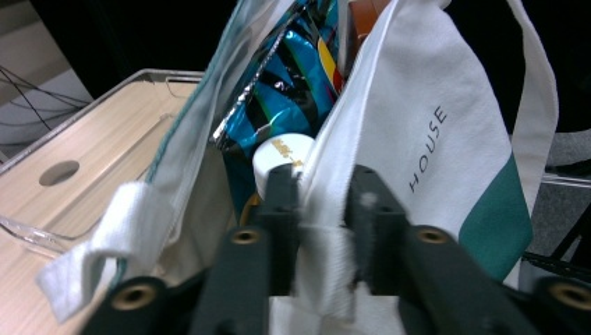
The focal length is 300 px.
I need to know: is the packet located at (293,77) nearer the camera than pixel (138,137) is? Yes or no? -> yes
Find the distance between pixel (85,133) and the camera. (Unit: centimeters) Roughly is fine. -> 47
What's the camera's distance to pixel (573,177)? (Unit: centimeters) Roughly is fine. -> 97
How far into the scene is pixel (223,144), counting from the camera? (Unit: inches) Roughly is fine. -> 5
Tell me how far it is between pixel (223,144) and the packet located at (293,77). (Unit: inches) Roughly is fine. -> 2
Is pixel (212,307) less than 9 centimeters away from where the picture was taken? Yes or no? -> yes
